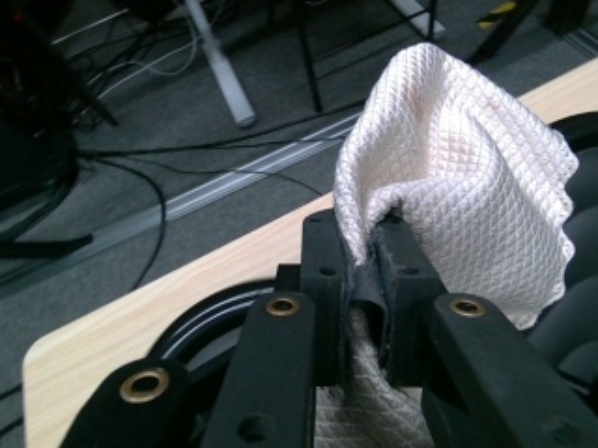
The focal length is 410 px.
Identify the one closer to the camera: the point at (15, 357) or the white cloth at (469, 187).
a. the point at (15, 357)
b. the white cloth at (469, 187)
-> b
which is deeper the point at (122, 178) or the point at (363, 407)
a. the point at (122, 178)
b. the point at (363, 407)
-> a
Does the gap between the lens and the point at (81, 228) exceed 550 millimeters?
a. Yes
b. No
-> a
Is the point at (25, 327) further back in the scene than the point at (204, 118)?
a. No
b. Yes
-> a
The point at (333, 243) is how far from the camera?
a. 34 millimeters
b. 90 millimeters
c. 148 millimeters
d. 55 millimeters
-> b
